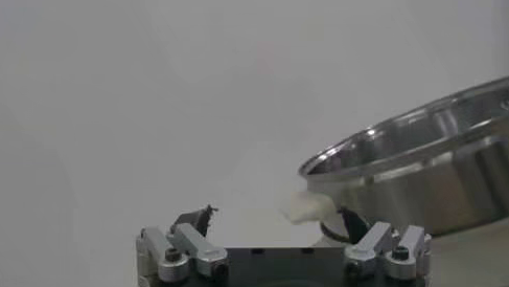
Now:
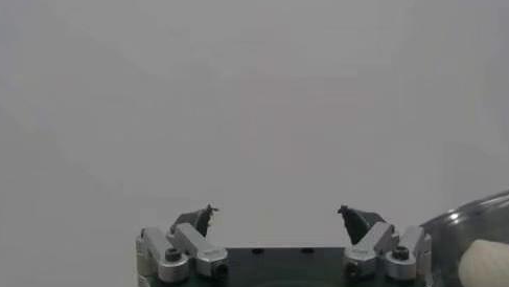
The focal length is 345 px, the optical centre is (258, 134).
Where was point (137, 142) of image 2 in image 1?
[68, 68]
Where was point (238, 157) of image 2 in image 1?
[176, 86]
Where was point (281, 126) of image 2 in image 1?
[219, 56]
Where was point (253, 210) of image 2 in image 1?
[191, 137]
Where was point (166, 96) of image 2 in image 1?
[98, 20]
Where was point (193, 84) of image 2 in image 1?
[128, 8]
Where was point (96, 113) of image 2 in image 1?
[20, 35]
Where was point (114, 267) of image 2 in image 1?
[49, 194]
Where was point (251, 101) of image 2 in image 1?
[189, 29]
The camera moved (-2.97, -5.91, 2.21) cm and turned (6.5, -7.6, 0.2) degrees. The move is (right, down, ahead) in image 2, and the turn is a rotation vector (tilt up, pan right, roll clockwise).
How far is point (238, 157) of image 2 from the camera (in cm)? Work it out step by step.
Match in image 1: (176, 86)
Lens distortion: small
Without the rotation = (176, 86) rotated by (-6.5, 7.6, -0.2) degrees = (224, 126)
Parallax in y = 126 - 157 = -31 px
Pixels from centre = 126 - 134 = -8 px
Depth = (focal length · move down - pixels from centre · move ahead) / parallax = (345 · (-5.91) - (-8) · 2.21) / (-31) = (-2038.95 - (-17.68)) / (-31) = -2021.27 / (-31) = 65.2 cm
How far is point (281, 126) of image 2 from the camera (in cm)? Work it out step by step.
Match in image 1: (219, 56)
Lens distortion: small
Without the rotation = (219, 56) rotated by (-6.5, 7.6, -0.2) degrees = (265, 97)
Parallax in y = 97 - 126 = -29 px
Pixels from centre = 97 - 134 = -37 px
Depth = (focal length · move down - pixels from centre · move ahead) / parallax = (345 · (-5.91) - (-37) · 2.21) / (-29) = (-2038.95 - (-81.77)) / (-29) = -1957.18 / (-29) = 67.5 cm
